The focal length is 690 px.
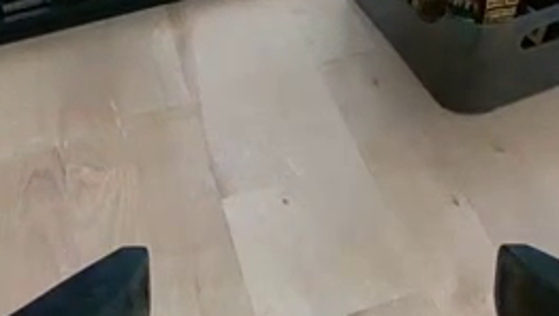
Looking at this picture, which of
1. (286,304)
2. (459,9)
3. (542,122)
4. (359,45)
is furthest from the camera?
(359,45)

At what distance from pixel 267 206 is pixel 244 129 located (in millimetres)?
68

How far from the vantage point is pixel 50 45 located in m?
0.544

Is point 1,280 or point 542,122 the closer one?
point 1,280

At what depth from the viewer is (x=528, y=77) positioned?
0.444 m

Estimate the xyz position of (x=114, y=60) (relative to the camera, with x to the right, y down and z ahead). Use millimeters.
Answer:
(-127, -74, 524)

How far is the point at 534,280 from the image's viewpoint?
9.3 cm

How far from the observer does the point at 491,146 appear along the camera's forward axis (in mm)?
441

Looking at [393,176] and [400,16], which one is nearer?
[393,176]

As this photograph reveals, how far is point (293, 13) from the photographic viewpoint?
0.545 meters

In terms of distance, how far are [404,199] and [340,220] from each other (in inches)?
1.64

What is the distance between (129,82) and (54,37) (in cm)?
9.1

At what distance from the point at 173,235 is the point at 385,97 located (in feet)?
0.571

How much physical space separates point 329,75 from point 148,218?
167 millimetres

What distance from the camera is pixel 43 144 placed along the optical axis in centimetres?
47.4

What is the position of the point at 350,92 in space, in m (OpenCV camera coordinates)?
(0.049, -0.045, 0.481)

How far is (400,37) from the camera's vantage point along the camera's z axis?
484mm

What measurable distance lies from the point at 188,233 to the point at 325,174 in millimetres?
93

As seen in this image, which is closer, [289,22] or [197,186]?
[197,186]

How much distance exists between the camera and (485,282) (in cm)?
37.9

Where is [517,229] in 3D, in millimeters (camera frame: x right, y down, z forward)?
(136, 41, 400)

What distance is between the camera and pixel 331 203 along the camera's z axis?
0.421 m

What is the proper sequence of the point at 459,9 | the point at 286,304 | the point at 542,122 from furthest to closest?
the point at 542,122 → the point at 459,9 → the point at 286,304
